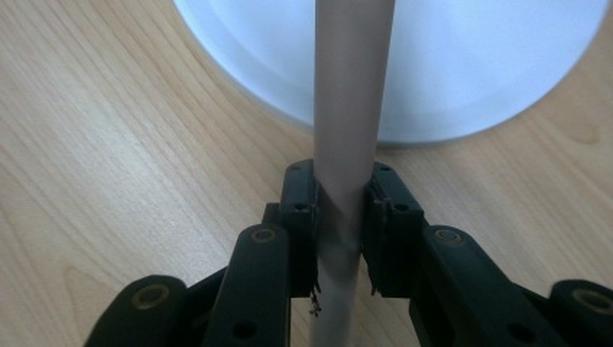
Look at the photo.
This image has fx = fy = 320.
Between the tan tube at <350, 87> and the surface at <143, 65>, the distance is 4.3 inches.
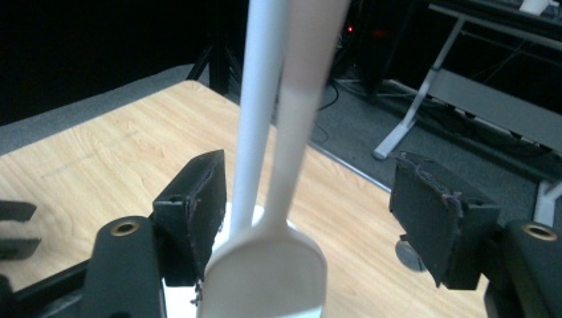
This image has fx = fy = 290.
Between the surface at <114, 100> and the surface at <90, 21>, the distance is 15.4 inches.
